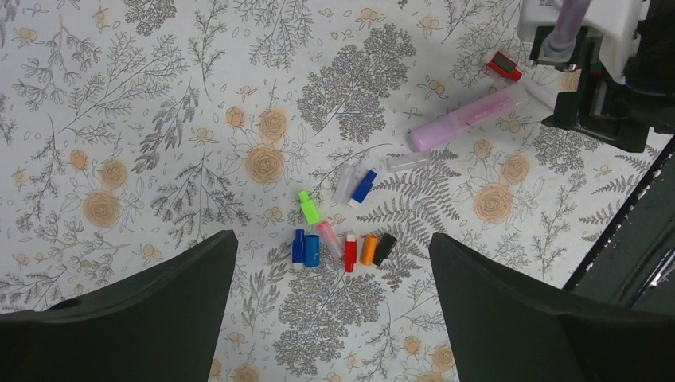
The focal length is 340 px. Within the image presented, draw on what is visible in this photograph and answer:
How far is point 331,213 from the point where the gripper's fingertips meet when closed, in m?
0.205

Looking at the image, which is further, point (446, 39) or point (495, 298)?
point (446, 39)

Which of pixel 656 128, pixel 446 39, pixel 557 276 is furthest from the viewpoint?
pixel 557 276

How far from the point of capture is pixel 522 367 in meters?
0.076

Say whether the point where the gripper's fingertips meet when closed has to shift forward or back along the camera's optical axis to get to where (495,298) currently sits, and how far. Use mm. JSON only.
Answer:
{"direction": "back", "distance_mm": 61}

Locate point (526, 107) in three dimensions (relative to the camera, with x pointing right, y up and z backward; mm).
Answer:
(187, 86, -338)

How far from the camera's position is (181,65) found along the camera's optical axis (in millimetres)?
342

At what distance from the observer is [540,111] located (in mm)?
339

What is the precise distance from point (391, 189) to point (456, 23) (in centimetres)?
17.4

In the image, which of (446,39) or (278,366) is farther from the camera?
(278,366)

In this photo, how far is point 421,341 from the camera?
1.207ft

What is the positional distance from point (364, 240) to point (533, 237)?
0.576 feet

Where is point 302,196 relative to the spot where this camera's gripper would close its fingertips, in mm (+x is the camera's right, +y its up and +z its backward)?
(-35, 17, -195)

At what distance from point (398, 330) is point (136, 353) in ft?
1.086

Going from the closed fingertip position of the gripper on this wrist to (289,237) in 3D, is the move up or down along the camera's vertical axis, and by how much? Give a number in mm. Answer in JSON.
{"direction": "down", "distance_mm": 26}

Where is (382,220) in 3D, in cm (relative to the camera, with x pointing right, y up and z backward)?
(4.5, -2.6, -35.4)

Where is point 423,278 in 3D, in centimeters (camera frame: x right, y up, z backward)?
(8.9, -8.9, -36.0)

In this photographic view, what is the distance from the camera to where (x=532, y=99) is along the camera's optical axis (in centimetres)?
33.7

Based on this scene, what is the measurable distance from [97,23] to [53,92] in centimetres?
8.5

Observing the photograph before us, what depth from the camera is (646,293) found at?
35.0 centimetres

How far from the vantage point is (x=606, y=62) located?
0.600ft

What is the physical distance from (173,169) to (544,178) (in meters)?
0.381

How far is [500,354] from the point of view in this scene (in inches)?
3.37

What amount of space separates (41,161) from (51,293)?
0.145m

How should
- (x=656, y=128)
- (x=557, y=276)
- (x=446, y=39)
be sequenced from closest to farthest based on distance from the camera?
1. (x=656, y=128)
2. (x=446, y=39)
3. (x=557, y=276)

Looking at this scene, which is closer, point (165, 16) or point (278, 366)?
point (165, 16)

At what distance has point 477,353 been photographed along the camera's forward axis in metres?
0.100
